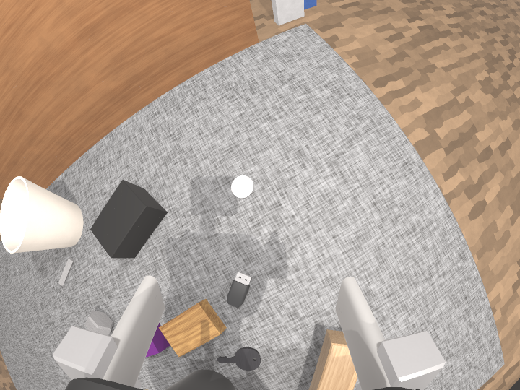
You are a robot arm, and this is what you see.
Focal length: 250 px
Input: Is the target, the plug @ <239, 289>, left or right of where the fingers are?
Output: left
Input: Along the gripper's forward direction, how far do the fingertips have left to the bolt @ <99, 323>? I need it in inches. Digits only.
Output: 3.2
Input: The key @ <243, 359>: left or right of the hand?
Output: left
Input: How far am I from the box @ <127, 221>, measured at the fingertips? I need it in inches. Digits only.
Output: 6.8
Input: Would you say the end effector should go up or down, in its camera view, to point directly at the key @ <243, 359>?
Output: down
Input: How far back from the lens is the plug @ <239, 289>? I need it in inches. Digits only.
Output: 8.8
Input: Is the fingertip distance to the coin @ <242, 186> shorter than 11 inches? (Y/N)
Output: Y.
